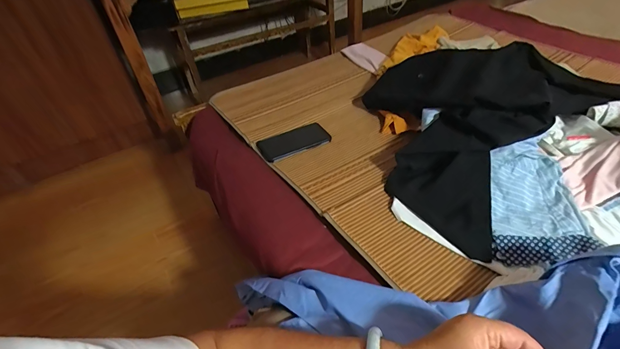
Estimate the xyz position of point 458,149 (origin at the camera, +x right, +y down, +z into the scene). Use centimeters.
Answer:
(27.1, -4.6, 56.2)

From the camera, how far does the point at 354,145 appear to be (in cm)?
69.0

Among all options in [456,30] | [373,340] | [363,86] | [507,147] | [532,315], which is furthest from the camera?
[456,30]

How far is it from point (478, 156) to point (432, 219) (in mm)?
146

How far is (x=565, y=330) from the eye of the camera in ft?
1.035

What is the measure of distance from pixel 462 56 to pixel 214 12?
3.533 feet

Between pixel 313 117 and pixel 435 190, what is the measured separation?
1.179 ft

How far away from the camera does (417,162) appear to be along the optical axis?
0.578 m

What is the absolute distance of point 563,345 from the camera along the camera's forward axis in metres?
0.309

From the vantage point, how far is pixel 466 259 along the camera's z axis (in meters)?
0.474

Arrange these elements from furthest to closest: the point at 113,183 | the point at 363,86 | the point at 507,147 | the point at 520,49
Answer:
the point at 113,183, the point at 363,86, the point at 520,49, the point at 507,147

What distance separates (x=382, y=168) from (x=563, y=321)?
36.7 centimetres

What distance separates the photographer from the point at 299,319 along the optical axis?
1.315ft

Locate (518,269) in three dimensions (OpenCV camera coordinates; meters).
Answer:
(0.300, 0.137, 0.446)

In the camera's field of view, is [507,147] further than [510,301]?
Yes

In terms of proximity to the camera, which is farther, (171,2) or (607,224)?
(171,2)

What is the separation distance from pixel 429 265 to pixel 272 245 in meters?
0.257

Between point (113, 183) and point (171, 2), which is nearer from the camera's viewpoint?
point (171, 2)

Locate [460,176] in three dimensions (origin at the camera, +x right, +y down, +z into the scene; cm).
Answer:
(26.6, 0.3, 54.5)

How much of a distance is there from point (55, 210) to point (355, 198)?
138.0cm

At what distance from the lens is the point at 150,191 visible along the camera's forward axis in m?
1.266

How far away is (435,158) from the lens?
57.2 centimetres

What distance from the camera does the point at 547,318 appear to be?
1.100ft
